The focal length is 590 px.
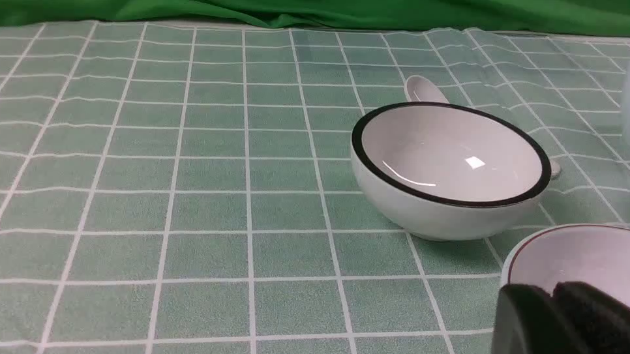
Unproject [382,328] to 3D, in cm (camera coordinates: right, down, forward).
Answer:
(3.3, 7.5, 29.2)

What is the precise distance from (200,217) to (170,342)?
92 mm

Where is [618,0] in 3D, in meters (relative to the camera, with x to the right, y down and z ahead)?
(0.335, -0.195, 0.653)

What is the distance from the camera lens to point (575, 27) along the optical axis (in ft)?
2.144

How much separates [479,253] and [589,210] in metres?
0.097

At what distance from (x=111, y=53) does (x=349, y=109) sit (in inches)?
8.64

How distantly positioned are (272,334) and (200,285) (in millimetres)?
49

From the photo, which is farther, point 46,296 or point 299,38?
point 299,38

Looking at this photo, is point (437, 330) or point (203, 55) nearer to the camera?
point (437, 330)

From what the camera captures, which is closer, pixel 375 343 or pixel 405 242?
pixel 375 343

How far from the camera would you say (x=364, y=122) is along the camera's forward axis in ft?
1.170

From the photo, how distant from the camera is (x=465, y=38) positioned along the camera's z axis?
613 millimetres

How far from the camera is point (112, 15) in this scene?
576 millimetres

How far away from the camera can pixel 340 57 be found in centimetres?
55.8

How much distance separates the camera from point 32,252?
31.3 centimetres

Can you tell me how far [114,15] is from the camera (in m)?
0.576

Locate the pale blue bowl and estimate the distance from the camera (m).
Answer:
(615, 274), 0.308 m

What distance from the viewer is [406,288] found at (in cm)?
31.7
